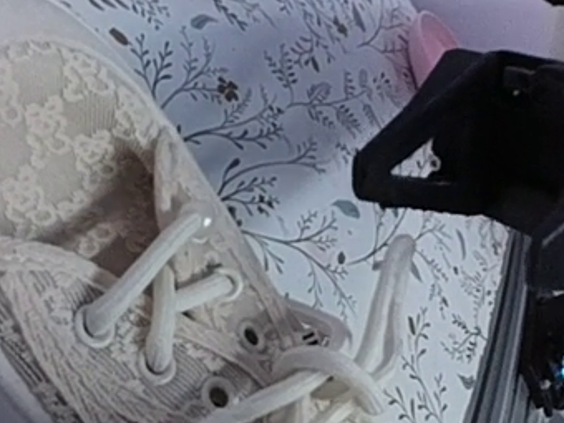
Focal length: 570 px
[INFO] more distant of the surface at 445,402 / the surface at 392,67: The surface at 392,67.
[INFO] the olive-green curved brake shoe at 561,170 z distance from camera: Olive-green curved brake shoe not found.
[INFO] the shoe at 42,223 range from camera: 0.115 m.
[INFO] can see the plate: No.
